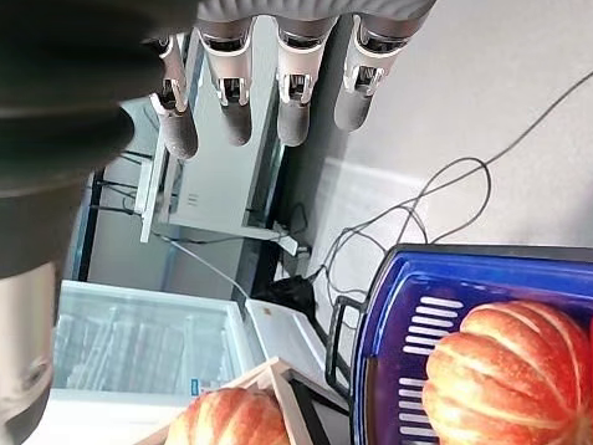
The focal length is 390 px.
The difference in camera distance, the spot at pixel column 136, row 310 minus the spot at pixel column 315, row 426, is 73.0 cm.
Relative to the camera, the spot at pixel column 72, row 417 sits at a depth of 83.1 cm.
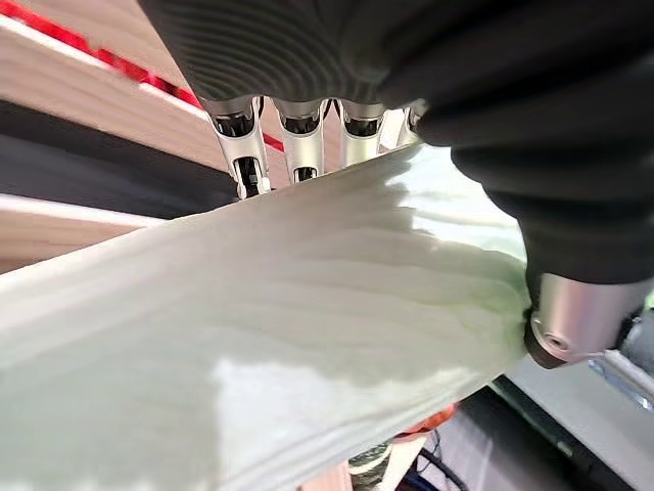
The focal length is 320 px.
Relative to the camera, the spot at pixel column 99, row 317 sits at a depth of 8.9 cm.
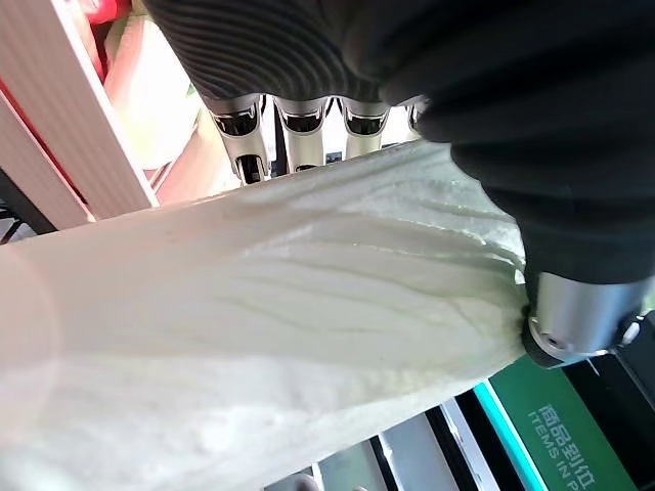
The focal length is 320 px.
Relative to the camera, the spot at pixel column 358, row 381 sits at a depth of 9.0 cm.
